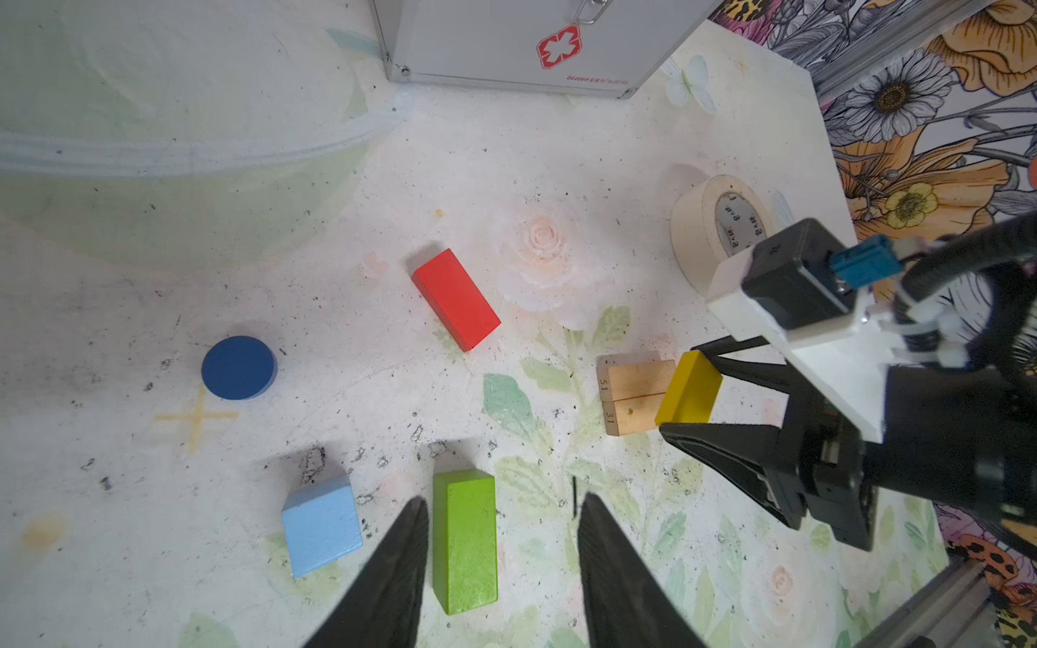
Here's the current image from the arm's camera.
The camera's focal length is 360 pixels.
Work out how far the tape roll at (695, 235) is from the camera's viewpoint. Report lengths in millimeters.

about 343 millimeters

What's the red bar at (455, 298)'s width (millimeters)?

about 32 millimeters

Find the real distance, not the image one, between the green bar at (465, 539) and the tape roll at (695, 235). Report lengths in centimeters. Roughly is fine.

about 31 centimeters

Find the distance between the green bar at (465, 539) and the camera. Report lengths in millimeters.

about 199 millimeters

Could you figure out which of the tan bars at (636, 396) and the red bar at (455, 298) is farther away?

the tan bars

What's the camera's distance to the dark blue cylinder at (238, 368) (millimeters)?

about 183 millimeters

